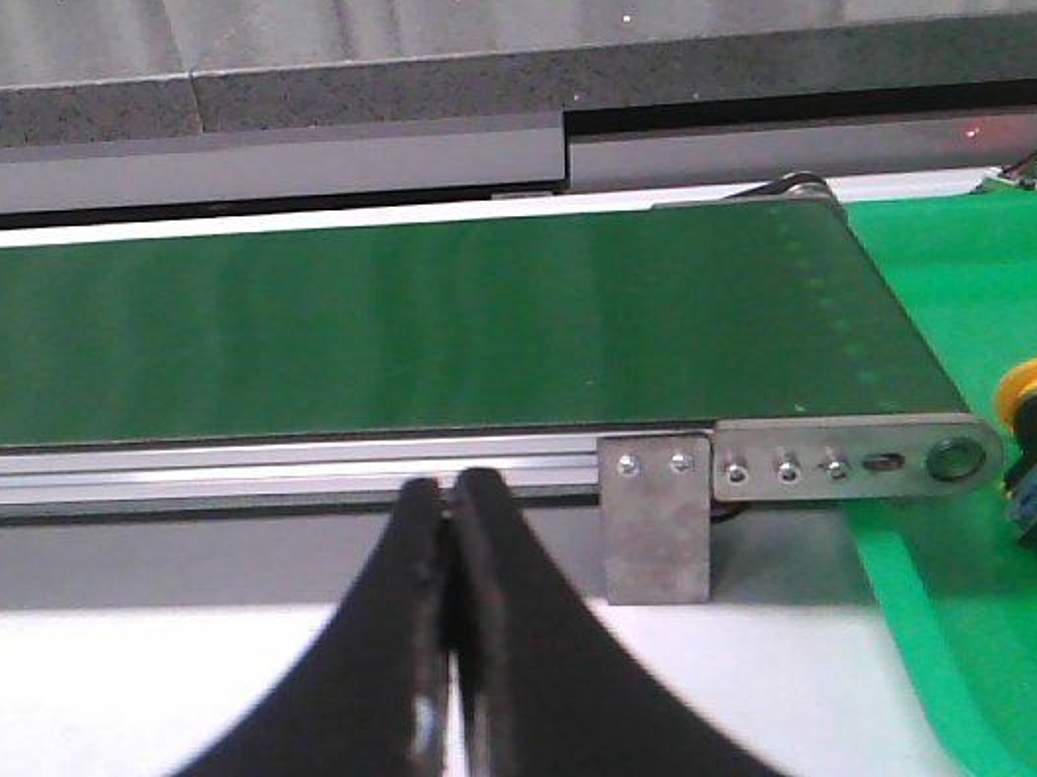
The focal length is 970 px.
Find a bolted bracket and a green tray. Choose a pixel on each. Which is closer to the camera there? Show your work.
Bolted bracket: pixel (652, 477), depth ≈ 29.8 cm
Green tray: pixel (980, 266), depth ≈ 48.0 cm
Depths: 29.8 < 48.0
Closer to the camera: bolted bracket
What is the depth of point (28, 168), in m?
0.628
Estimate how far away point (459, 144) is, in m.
0.606
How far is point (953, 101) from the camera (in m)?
0.586
